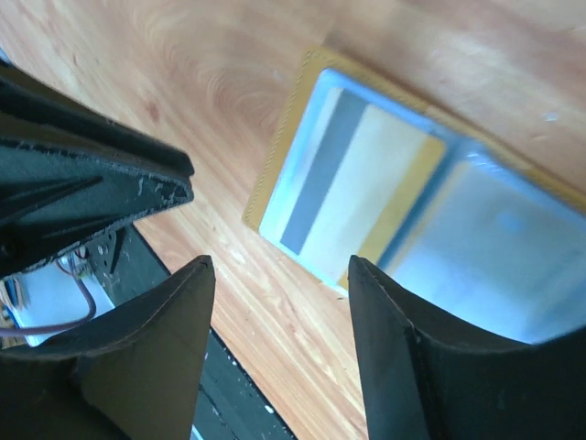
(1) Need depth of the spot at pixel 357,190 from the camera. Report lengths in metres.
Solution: 0.177
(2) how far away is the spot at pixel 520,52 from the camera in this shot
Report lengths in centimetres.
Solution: 13.6
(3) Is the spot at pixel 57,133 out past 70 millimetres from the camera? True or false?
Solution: True
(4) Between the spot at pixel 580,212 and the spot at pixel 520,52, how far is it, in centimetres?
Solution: 5.8
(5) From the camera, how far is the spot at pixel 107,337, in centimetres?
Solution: 7.1
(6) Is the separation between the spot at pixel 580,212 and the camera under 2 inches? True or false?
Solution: False
